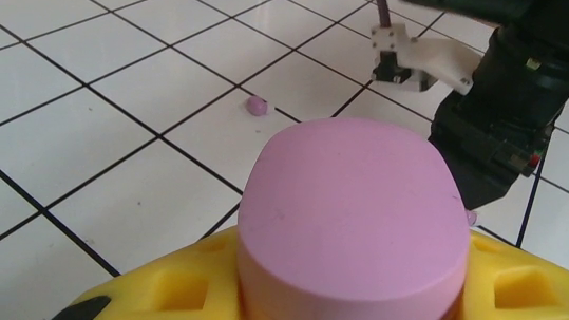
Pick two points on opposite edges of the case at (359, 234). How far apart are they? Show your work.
Physical size ≈ 3.6 cm
Opposite edges: (238, 234), (469, 234)
Size in the image = 469 - 238 = 231 px
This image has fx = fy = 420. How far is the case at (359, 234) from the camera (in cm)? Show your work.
Distance from the camera = focal length × physical size / size in the image = 420 × 3.6 / 231 = 6.5 cm
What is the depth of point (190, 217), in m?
0.307
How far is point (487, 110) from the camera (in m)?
0.261
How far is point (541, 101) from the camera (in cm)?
24.2
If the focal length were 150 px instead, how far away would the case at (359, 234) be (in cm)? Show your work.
Distance from the camera = focal length × physical size / size in the image = 150 × 3.6 / 231 = 2.3 cm
